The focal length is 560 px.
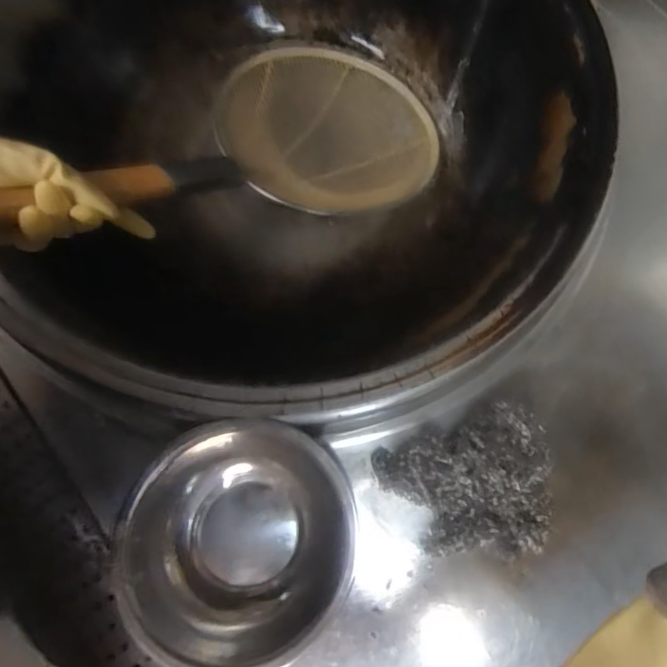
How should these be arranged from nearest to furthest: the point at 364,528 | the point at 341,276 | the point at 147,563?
the point at 147,563
the point at 364,528
the point at 341,276

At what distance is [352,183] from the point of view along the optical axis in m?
0.748

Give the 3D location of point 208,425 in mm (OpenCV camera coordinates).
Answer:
(-104, 76, 503)

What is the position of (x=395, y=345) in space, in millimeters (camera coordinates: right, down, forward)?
(67, 11, 587)

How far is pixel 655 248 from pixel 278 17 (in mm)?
621

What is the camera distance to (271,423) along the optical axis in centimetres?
50.3

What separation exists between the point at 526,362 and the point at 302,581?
0.954 ft

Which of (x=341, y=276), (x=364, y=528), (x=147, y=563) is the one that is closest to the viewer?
(x=147, y=563)

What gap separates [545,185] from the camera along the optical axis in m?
0.607

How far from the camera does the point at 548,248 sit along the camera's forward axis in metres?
0.543

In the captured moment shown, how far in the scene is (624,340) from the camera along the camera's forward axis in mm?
620

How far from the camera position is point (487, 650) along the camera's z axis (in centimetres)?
51.3

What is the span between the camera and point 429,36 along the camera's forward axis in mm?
769

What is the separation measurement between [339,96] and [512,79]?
24.2 centimetres

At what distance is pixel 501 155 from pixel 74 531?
61.6cm

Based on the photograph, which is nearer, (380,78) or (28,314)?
(28,314)

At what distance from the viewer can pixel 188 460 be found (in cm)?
50.4

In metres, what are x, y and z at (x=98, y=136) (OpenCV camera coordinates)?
(-0.299, -0.257, 0.732)

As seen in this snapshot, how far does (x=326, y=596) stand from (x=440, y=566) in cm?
11.7

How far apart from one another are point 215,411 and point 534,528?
0.990 ft

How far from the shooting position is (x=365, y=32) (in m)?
0.792

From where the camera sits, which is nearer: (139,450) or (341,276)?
(139,450)
